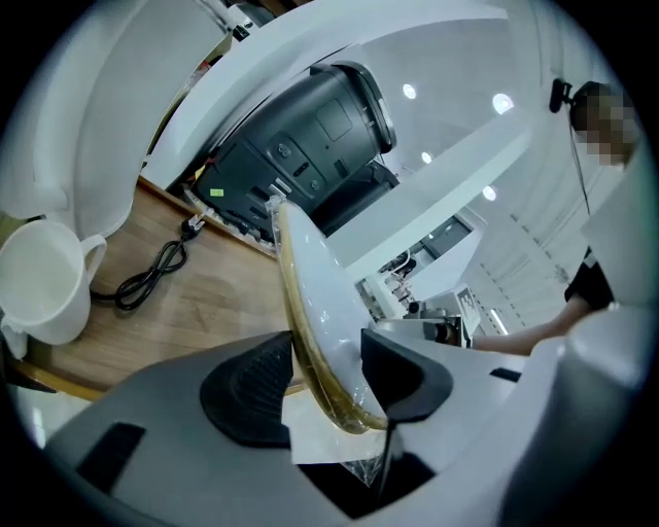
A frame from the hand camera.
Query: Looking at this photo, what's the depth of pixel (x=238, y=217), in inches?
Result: 27.3 in
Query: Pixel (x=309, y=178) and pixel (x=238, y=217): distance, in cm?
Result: 39.9 cm
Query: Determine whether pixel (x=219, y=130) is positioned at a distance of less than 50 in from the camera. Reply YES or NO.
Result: YES
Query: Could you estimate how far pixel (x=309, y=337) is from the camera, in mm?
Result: 88 mm
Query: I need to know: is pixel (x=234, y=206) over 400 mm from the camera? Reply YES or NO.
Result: YES
